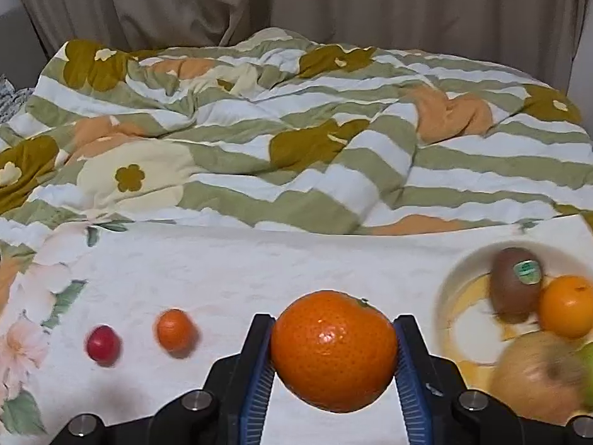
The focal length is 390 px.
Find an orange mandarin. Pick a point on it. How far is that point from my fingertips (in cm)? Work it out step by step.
Where the fingertips would meet: at (335, 337), depth ≈ 12.9 cm
Orange mandarin: at (334, 350), depth ≈ 9.8 cm
Forward = object depth - fingertip depth = 9.8 - 12.9 = -3.1 cm
Right of the fingertips ≈ 0.0 cm
Down from the fingertips ≈ -0.5 cm
Total distance = √(forward² + right² + down²) = √((-3.1)² + 0.0² + (-0.5)²) = 3.1 cm
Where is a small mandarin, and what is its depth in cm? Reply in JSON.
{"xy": [176, 329], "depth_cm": 28.6}
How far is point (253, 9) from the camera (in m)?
1.19
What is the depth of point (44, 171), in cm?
78.2
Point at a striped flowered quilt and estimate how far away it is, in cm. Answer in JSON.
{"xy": [268, 141], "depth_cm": 77.0}
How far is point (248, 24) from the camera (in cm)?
121.8
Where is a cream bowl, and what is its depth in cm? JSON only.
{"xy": [458, 285], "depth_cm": 32.4}
